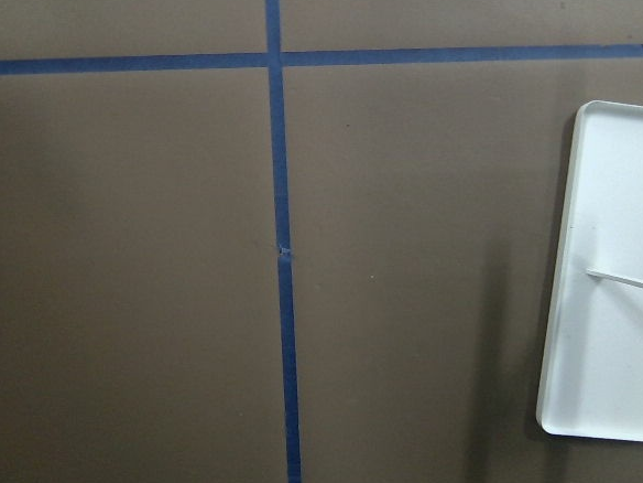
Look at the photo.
Input: How far does pixel (252,307) sit from pixel (176,147)? Report lengths in inches. Format: JSON
Output: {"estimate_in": 4.8}
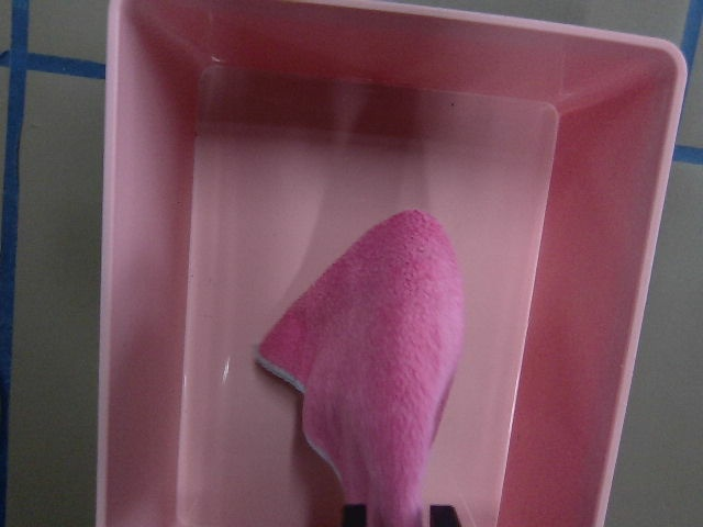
Input: How far does pixel (116,484) sit from pixel (545,55)? Report lengths in inches. Format: JSON
Output: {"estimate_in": 11.5}
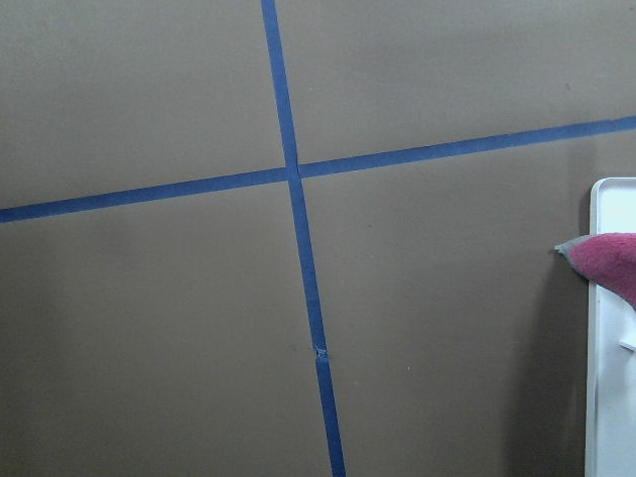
Input: How far does pixel (266,34) sit from pixel (286,135)? Report lengths in inches. Format: JSON
Output: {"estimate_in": 2.9}
